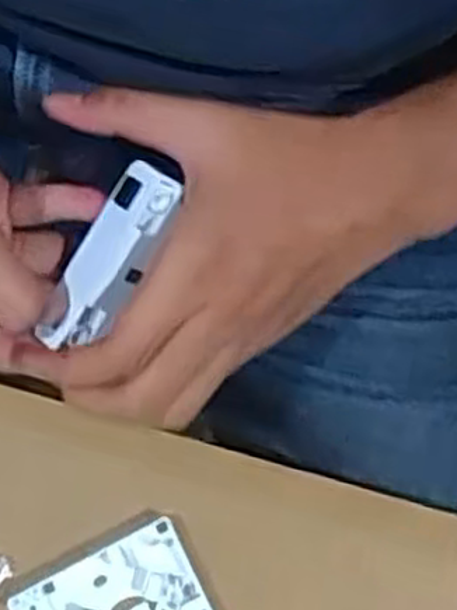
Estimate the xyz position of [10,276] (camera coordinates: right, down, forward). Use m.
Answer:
(-0.083, -0.011, 0.359)

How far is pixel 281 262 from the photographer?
379 mm

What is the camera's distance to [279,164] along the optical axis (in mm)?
383

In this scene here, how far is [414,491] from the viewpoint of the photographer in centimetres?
51.7

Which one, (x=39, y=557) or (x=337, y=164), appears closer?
(x=337, y=164)

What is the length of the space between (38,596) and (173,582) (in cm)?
6.5

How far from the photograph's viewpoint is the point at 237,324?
0.382 metres

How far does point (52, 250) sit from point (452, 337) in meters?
0.212

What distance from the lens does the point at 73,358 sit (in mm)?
370

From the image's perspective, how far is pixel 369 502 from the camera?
0.505 m

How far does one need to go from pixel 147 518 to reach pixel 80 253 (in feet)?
0.505

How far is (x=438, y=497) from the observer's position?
0.521 metres

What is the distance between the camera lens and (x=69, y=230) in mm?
401

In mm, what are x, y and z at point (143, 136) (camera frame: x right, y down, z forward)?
(-34, -68, 378)

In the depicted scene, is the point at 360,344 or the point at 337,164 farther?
the point at 360,344

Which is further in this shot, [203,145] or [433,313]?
[433,313]

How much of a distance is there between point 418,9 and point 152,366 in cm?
18.6

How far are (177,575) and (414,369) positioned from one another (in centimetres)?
15.6

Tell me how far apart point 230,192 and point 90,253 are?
64 millimetres

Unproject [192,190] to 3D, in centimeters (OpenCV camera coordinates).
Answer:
(-1.4, -4.6, 37.6)

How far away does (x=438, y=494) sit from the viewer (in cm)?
52.1
